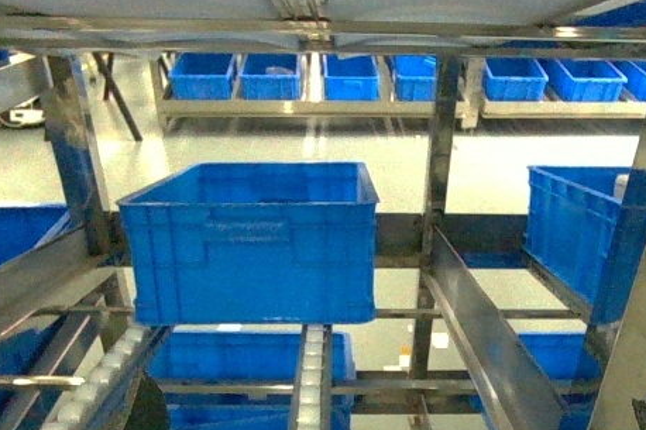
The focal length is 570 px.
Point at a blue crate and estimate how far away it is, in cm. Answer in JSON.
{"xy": [234, 243], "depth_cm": 70.1}
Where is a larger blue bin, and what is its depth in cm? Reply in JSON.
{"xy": [199, 355], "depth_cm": 128.0}
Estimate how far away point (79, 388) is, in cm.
58.9
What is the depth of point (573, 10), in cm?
41.4
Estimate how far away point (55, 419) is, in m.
0.57
